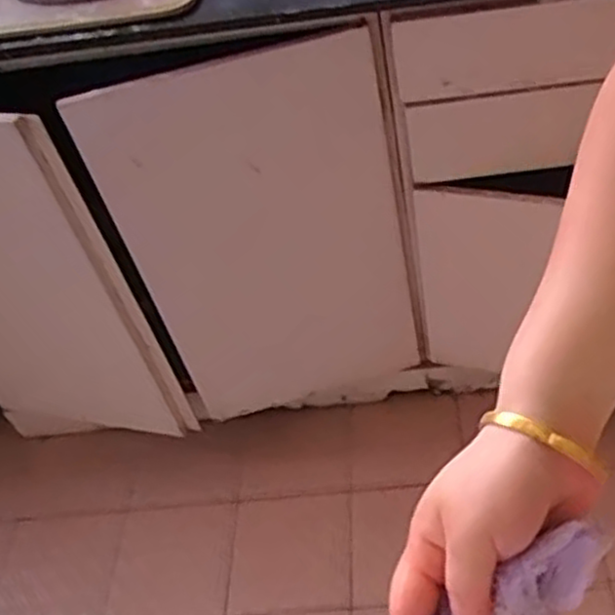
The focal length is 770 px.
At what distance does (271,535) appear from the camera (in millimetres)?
1302

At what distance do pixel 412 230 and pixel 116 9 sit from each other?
49.3 centimetres

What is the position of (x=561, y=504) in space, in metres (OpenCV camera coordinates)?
(0.119, 0.092, 0.353)

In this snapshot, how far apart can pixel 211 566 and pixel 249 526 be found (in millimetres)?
85

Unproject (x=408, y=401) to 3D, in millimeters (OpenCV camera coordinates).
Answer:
(187, 171, 1405)

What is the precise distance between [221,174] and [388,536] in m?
0.660

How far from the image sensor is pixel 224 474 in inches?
53.90

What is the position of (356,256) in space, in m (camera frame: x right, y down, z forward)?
(0.078, -0.080, 1.214)

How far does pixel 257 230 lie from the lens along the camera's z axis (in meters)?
1.114

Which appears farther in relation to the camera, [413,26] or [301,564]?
[301,564]

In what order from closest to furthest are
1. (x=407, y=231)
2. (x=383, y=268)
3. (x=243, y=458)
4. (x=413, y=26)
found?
(x=413, y=26), (x=407, y=231), (x=383, y=268), (x=243, y=458)

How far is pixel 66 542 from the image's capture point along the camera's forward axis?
1.353 meters

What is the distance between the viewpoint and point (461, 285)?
120.6cm

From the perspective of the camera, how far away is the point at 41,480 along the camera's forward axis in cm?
144.8

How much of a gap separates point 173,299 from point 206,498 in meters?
0.400

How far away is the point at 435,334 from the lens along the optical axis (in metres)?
1.302

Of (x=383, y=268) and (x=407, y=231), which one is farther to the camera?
(x=383, y=268)

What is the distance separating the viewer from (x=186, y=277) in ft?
3.675

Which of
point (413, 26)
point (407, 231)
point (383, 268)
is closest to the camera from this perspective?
point (413, 26)

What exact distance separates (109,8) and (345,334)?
62.0 centimetres

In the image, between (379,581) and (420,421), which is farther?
(420,421)

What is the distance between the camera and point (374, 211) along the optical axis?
1.178m

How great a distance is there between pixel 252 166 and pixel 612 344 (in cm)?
72.7
